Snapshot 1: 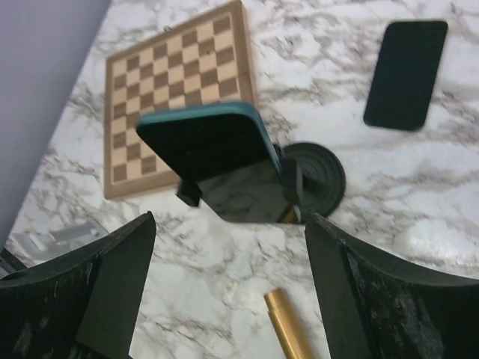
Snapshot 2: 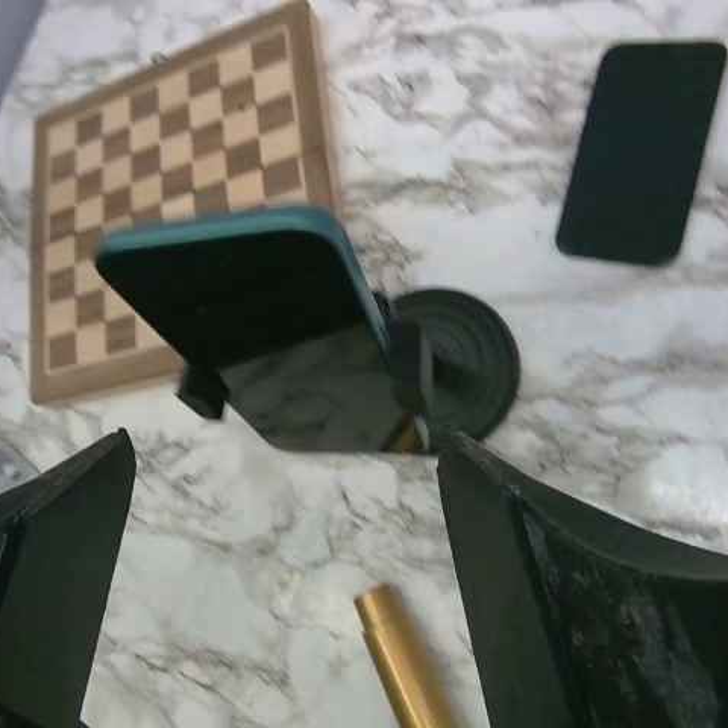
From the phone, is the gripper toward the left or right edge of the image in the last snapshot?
left
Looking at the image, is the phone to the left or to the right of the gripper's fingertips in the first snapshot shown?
right
